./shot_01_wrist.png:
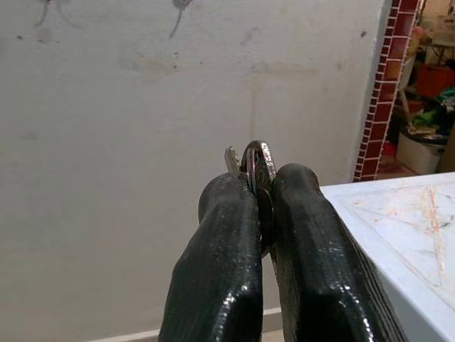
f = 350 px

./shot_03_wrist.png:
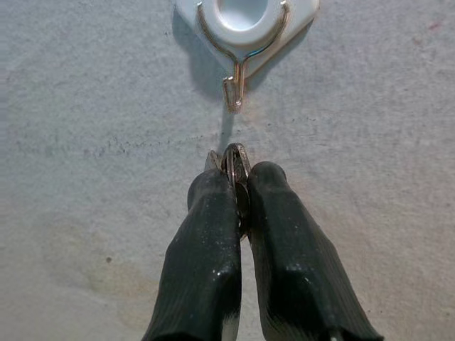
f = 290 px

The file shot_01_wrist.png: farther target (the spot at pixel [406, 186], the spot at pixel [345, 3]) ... the spot at pixel [345, 3]
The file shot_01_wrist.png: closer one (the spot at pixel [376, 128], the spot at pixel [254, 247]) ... the spot at pixel [254, 247]
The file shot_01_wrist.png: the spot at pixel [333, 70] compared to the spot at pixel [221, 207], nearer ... the spot at pixel [221, 207]
